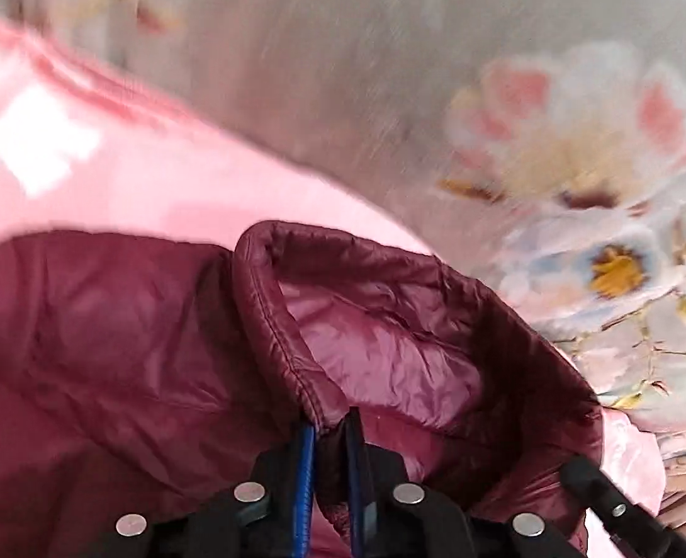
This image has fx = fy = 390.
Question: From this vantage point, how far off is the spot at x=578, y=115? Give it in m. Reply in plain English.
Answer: The distance from the camera to the spot at x=578, y=115 is 0.195 m.

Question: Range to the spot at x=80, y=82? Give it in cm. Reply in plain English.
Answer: The estimated depth of the spot at x=80, y=82 from the camera is 21.9 cm.

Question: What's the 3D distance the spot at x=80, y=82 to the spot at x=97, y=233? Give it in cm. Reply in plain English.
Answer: The straight-line distance between the spot at x=80, y=82 and the spot at x=97, y=233 is 16.3 cm.

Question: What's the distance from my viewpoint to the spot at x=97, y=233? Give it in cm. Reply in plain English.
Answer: The depth of the spot at x=97, y=233 is 16.5 cm.

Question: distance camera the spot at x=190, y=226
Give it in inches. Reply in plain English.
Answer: Along the camera's viewing axis, the spot at x=190, y=226 is 8.9 in out.

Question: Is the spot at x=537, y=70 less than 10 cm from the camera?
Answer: No.

